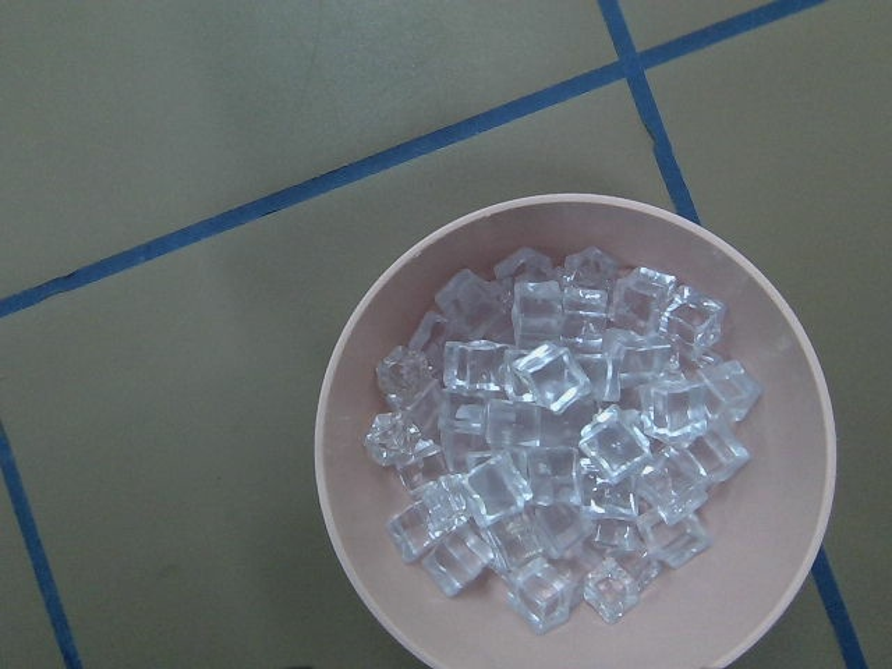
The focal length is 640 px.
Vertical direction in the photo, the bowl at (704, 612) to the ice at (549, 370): up.
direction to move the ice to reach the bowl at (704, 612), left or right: right
